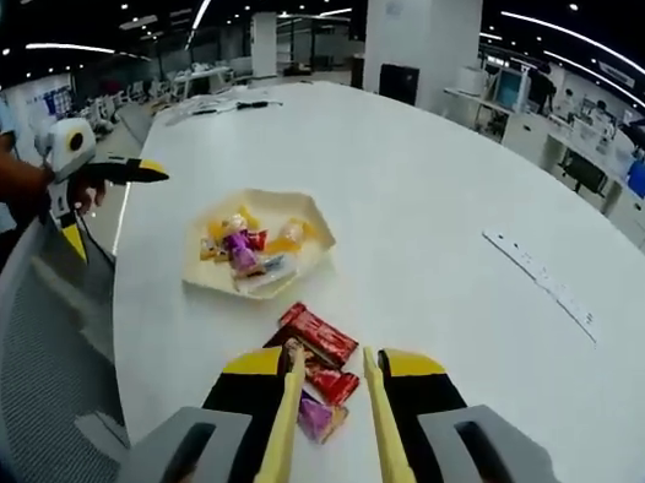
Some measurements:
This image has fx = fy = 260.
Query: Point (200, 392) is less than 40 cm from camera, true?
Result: yes
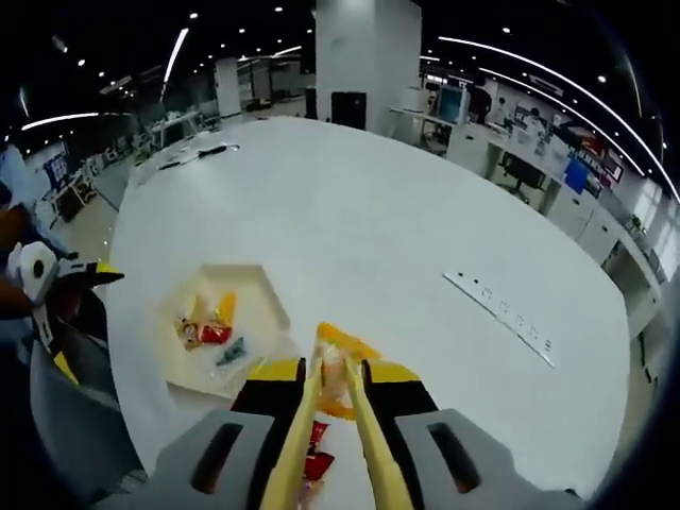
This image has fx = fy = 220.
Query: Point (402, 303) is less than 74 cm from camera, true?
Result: yes
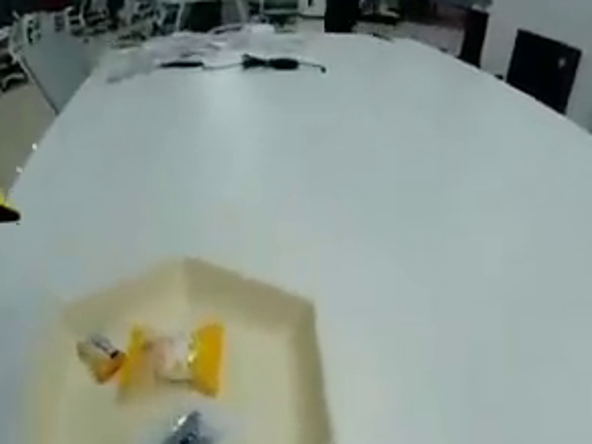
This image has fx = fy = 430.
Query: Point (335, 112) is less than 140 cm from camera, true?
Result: yes
